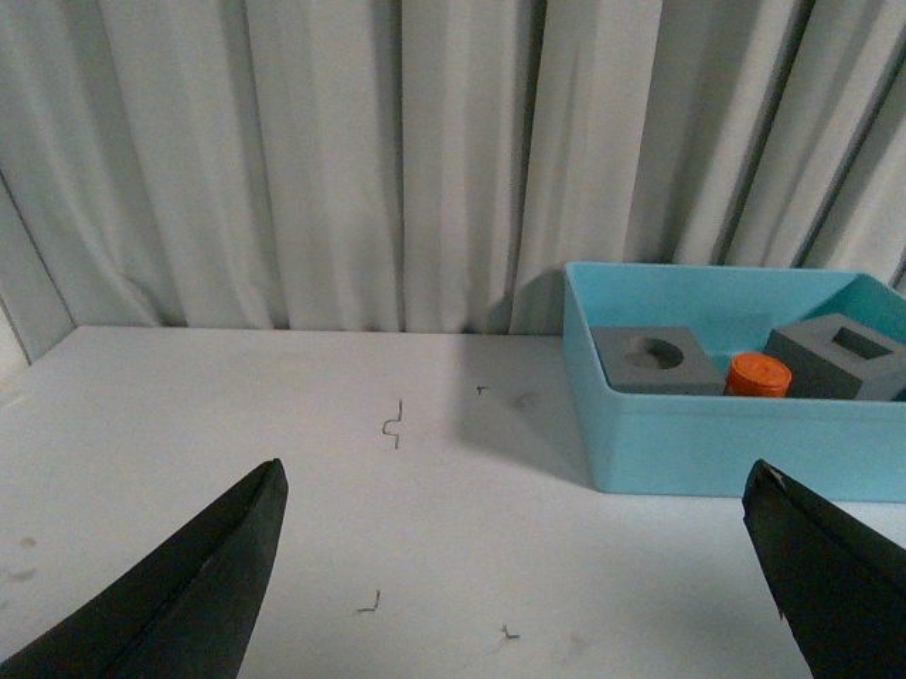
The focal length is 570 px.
The left/right gap between the gripper fingers and the round hollow measures 0.16 m to the right.
The remaining forward travel before the fingers are even with the blue box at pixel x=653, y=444 is 0.24 m.
The approach depth from the fingertips to the round hollow is about 0.35 m.
